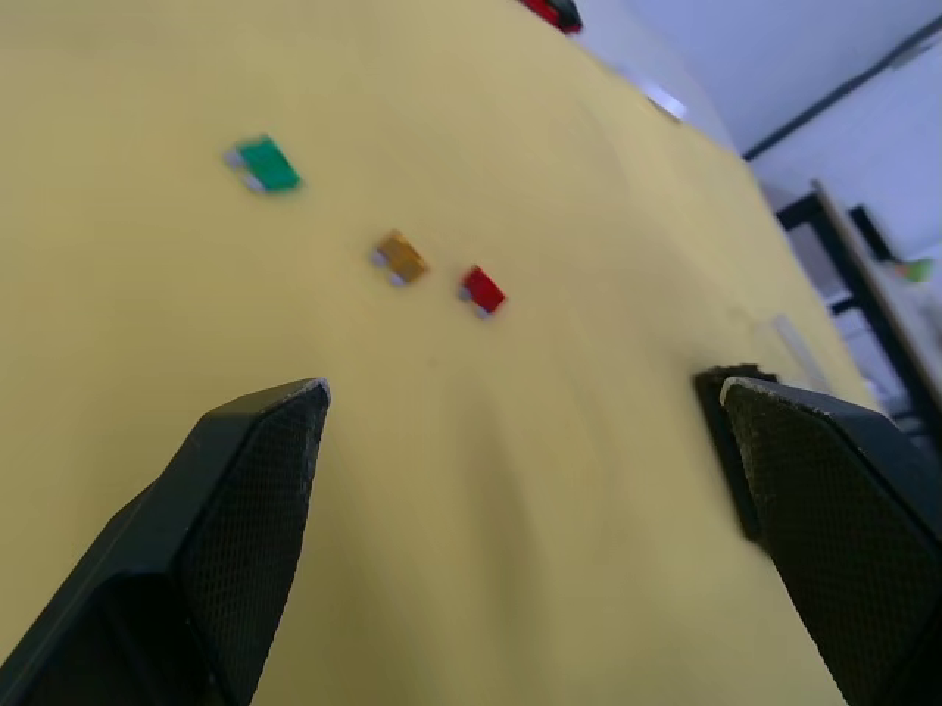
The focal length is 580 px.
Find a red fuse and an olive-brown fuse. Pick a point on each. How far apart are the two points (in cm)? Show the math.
Red fuse: pixel (482, 289), depth ≈ 22.6 cm
Olive-brown fuse: pixel (399, 258), depth ≈ 20.6 cm
Difference in the image plane ≈ 3.1 cm
Depth difference = 22.6 - 20.6 = 2.0 cm
Distance = sqrt(difference in the image plane^2 + depth difference^2) = sqrt(3.1^2 + 2.0^2) = 3.7 cm
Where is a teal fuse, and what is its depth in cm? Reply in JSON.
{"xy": [267, 163], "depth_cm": 18.9}
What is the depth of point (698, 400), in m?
0.31
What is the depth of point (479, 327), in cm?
22.2
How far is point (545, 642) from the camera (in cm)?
16.9
